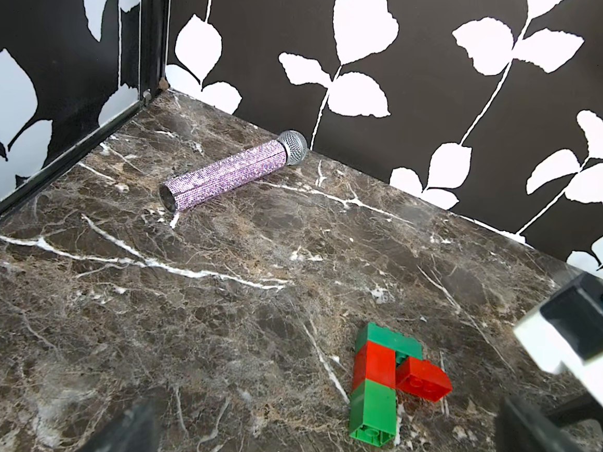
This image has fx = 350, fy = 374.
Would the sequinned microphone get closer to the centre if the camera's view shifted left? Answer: Yes
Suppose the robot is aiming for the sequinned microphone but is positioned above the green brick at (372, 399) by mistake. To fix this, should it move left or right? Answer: Left
